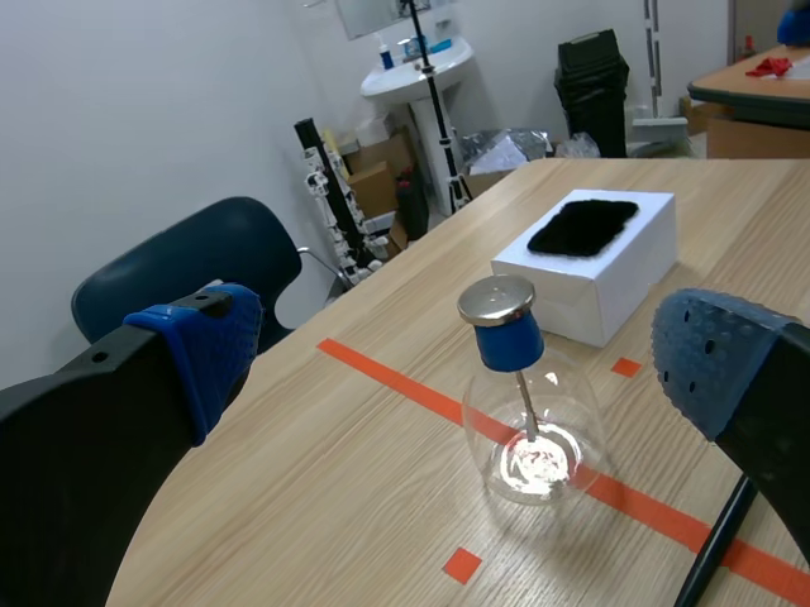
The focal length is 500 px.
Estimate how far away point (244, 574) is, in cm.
37.3
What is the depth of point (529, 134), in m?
2.336
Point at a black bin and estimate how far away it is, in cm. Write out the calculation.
Position in the image: (594, 76)
Opposite edges: (558, 91), (626, 94)
Apparent span = √((626 − 558)² + (94 − 91)²) = 68 px
True span ≈ 29.5 cm
Depth = focal length × true span / apparent span = 500 × 29.5 / 68 = 216.9 cm
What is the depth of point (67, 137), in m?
1.165
